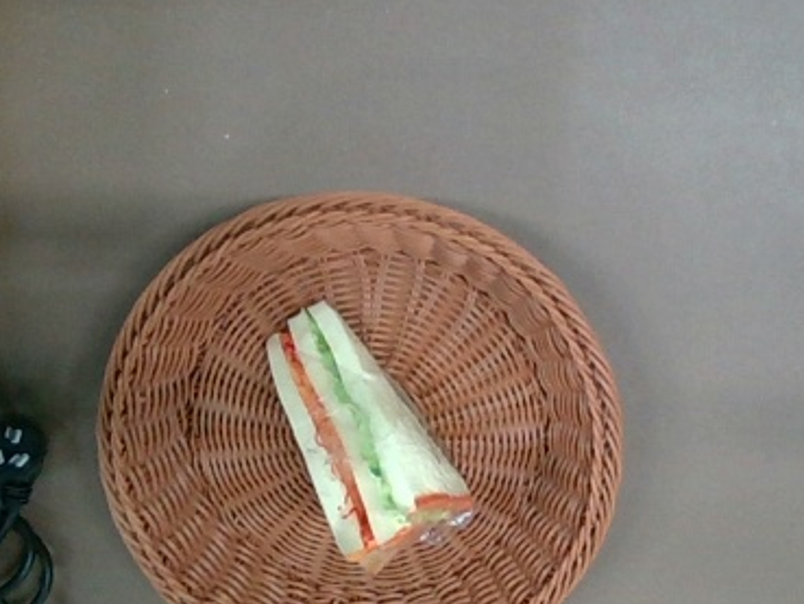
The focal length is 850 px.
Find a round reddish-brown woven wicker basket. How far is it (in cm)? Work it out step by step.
Position in the image: (210, 541)
Edge pixels: (99, 438), (622, 438)
Size in the image = 622 - 99 = 523 px
Real size ≈ 29.2 cm
Depth = focal length * real size / size in the image = 850 * 29.2 / 523 = 47.5 cm
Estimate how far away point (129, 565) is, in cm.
54.9
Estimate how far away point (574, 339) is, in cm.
45.5
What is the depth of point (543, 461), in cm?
51.4
